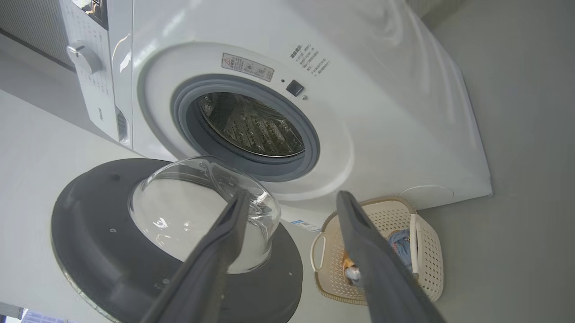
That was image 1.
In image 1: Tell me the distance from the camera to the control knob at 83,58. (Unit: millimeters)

373 mm

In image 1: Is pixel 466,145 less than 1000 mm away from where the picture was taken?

yes

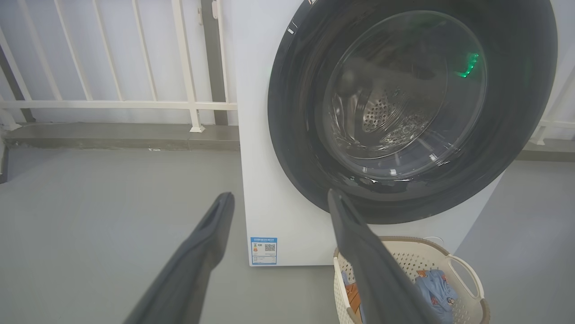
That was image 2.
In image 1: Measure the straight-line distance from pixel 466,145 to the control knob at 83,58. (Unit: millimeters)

726 mm

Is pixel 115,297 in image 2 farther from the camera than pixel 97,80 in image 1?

yes

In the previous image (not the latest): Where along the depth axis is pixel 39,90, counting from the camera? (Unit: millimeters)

1512 mm

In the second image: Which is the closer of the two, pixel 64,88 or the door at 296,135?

the door at 296,135

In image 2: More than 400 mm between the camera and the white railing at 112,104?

yes

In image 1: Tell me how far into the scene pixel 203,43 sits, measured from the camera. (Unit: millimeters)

313 mm

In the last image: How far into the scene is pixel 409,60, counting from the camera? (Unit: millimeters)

393 mm

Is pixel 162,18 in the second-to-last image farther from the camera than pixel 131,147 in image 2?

no

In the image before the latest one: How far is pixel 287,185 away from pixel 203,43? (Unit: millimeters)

408 mm

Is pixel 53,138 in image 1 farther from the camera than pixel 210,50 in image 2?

yes

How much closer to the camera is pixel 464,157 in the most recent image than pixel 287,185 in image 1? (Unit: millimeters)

205 mm

